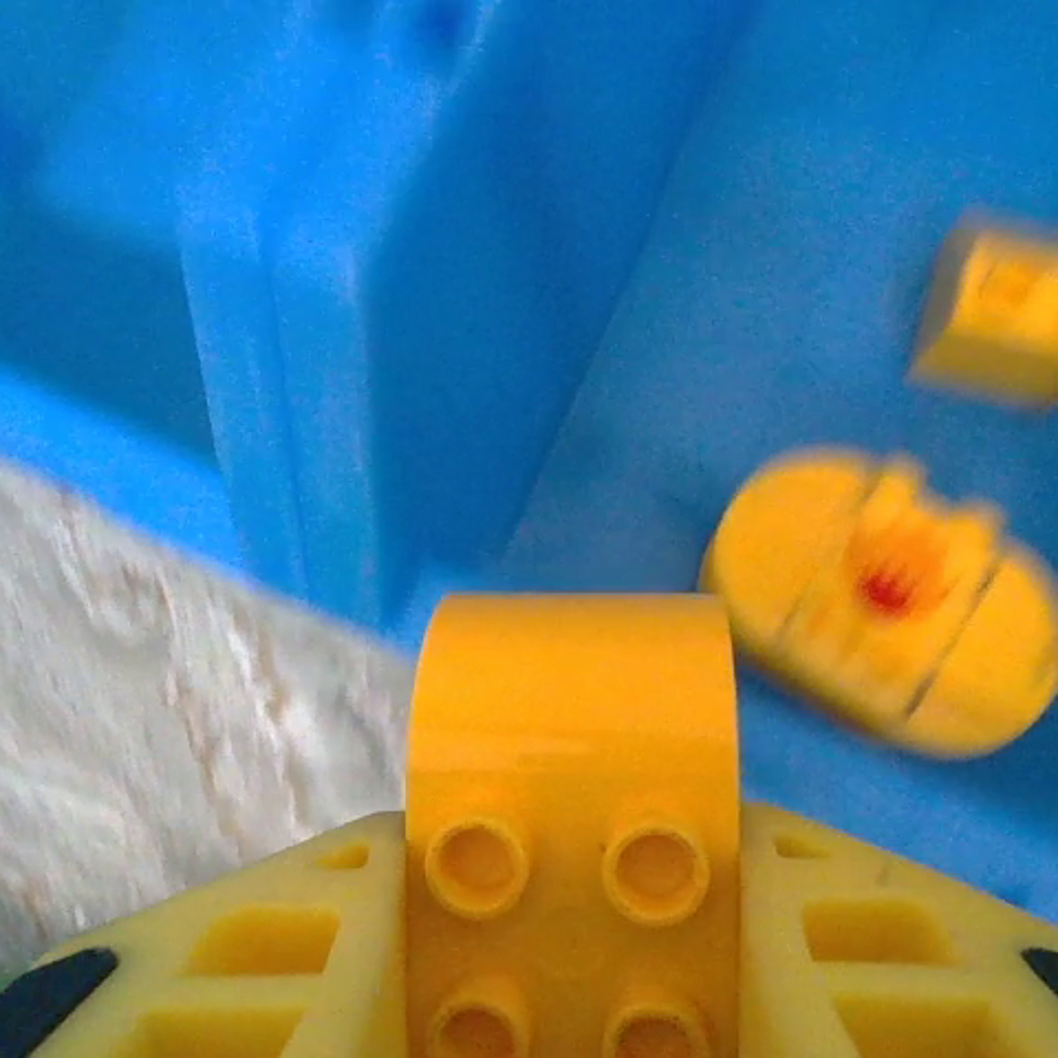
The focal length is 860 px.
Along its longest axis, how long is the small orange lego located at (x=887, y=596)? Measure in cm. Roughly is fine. 6 cm
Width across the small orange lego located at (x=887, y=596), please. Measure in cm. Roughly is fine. 4 cm
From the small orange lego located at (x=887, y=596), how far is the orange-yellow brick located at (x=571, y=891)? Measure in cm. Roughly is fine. 9 cm
